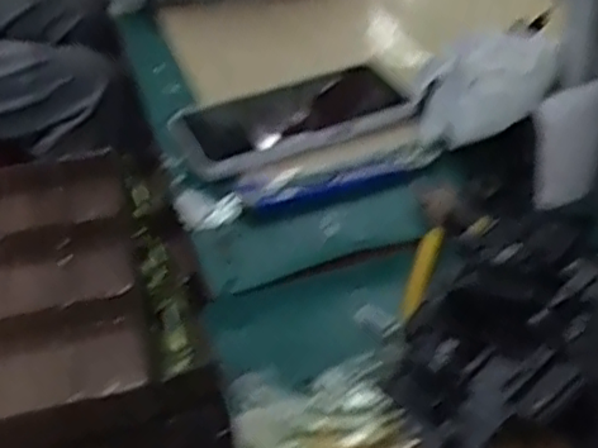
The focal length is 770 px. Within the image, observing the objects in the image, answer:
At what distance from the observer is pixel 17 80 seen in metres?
1.203

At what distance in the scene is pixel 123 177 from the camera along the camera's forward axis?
3.720 feet

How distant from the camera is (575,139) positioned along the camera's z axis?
433mm

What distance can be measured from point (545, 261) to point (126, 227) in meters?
0.757

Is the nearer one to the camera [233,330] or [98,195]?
[233,330]

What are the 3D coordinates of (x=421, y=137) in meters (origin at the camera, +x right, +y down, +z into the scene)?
(0.082, -0.058, 0.517)

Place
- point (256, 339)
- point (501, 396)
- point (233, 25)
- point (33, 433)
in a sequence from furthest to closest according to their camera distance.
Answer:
point (33, 433) > point (233, 25) > point (256, 339) > point (501, 396)

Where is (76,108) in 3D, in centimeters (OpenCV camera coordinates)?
(-34.1, -17.8, 120.9)

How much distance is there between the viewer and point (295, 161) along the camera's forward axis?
51.3 cm

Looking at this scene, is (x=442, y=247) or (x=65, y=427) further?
(x=65, y=427)

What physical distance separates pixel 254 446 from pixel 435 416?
0.088 metres

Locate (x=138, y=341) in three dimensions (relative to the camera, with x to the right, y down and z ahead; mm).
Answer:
(-192, 140, 939)

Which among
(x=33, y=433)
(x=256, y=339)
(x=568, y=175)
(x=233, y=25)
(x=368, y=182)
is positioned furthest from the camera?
(x=33, y=433)

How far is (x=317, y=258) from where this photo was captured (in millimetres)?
446

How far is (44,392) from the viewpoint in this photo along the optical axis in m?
0.933

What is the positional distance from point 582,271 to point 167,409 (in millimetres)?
640

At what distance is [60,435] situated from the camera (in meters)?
0.850

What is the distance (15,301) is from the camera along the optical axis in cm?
103.1

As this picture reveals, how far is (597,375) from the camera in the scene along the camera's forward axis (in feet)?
1.068

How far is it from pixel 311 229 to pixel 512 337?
0.152 m

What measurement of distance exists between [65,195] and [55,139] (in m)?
0.215

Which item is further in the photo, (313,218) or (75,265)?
(75,265)

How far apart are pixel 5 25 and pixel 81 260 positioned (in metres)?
0.484
